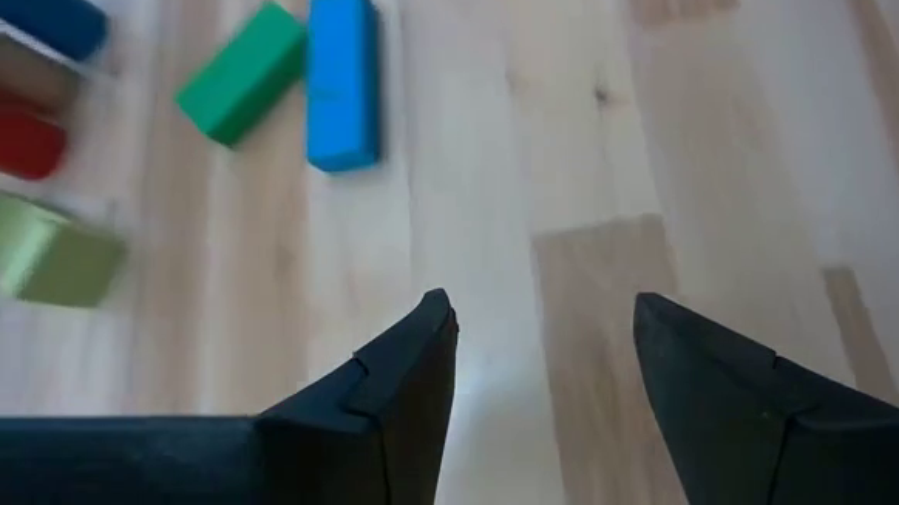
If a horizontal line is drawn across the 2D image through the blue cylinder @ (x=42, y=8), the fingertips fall below it.
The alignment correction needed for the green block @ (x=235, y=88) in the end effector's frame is 0.119 m left and 0.041 m up.
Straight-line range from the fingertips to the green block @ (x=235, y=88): 0.170 m.
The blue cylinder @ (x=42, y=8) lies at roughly 0.222 m from the camera.
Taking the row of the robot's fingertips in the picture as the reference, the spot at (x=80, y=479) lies below it.
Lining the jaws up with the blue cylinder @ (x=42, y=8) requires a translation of 0.215 m left and 0.074 m up.
